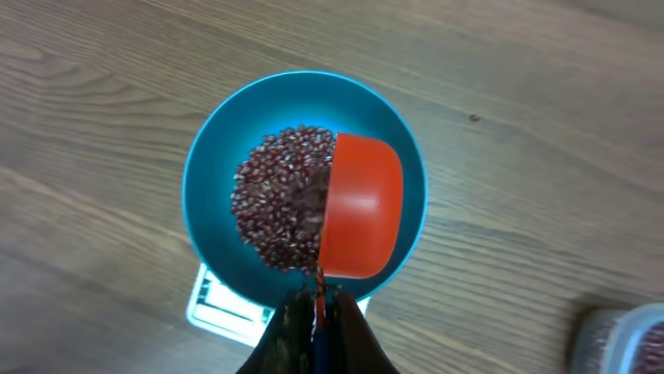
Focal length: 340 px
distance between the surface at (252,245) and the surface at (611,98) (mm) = 385
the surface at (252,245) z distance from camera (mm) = 275
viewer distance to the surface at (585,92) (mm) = 343
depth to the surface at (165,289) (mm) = 320
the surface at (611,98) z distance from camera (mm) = 342
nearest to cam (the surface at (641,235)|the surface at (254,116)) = surface at (254,116)
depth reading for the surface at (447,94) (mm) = 343
